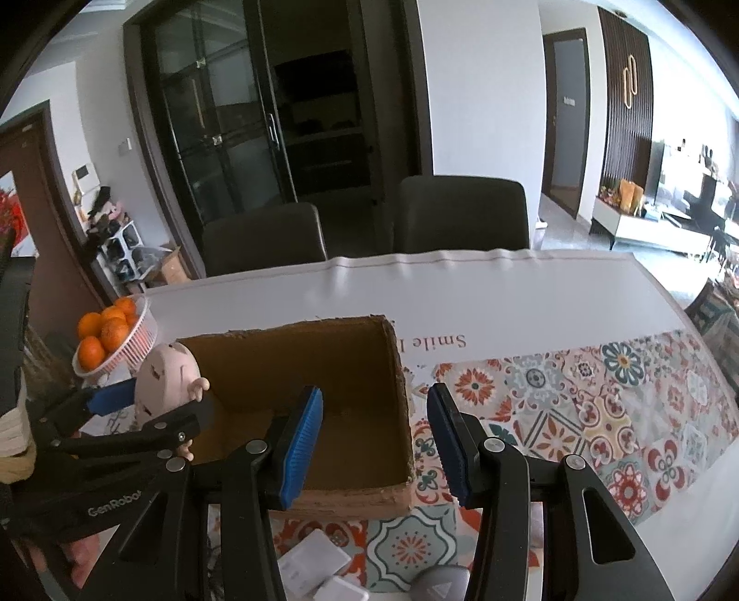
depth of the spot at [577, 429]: 27.3cm
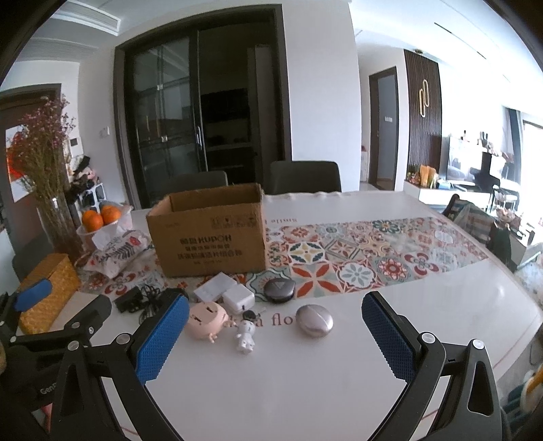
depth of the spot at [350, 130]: 148.1cm
